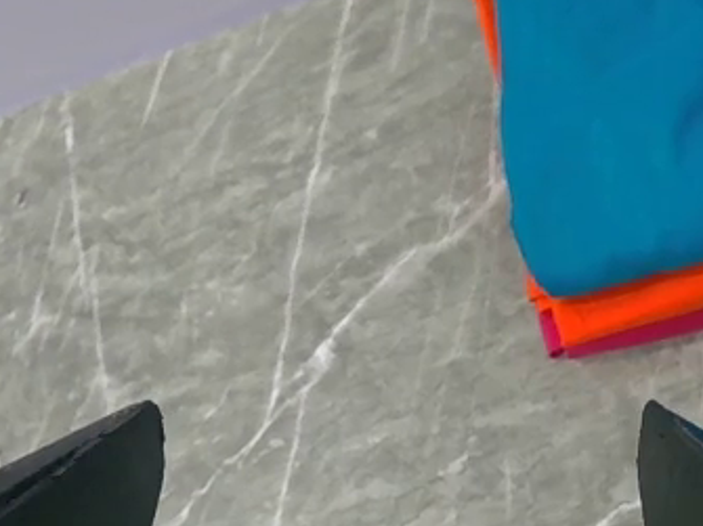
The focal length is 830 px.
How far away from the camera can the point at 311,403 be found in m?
0.457

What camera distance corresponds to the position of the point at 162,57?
24.96 inches

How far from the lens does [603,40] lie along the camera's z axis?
0.398 m

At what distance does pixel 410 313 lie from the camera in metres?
0.455

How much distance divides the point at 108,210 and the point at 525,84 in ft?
1.044

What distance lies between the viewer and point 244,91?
1.913 feet

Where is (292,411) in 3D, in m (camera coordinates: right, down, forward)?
(-0.032, 0.083, 0.460)

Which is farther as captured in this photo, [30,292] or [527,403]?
[30,292]

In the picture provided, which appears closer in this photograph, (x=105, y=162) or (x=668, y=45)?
(x=668, y=45)

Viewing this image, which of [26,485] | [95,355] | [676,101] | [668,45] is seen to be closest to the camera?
[26,485]

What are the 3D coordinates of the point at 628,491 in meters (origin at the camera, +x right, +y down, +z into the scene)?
(0.128, 0.106, 0.367)

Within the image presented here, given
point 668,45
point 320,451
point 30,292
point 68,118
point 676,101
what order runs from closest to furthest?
point 676,101, point 668,45, point 320,451, point 30,292, point 68,118

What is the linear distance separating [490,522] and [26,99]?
0.499 metres

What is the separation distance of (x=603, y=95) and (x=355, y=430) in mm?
211

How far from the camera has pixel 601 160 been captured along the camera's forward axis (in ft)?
1.184

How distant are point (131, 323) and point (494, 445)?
254 mm

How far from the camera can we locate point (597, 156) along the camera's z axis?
0.362 m

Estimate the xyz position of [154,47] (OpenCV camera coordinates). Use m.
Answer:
(-0.144, -0.158, 0.634)

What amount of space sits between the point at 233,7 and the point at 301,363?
278 mm

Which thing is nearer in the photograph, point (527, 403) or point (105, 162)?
point (527, 403)

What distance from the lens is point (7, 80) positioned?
659 millimetres

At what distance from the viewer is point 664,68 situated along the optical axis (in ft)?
1.216

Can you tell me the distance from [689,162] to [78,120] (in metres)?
0.463
